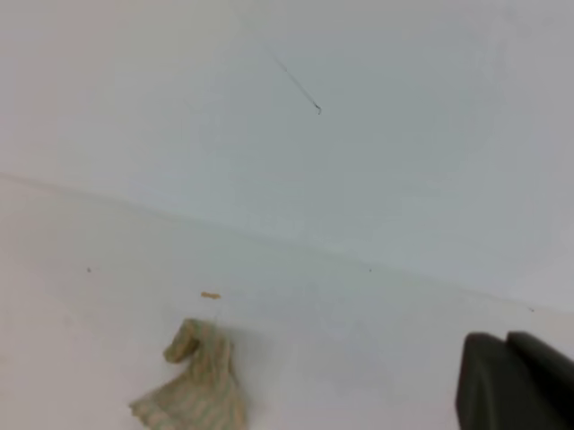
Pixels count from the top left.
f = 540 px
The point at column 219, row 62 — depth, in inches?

20.9 inches

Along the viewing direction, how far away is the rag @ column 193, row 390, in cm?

47.8 centimeters

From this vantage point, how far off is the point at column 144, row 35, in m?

0.539 meters

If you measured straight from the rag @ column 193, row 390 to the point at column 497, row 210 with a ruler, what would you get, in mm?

328 millimeters

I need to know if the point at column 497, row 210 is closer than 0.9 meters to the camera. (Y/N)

Y

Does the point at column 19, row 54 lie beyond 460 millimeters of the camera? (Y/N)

Y

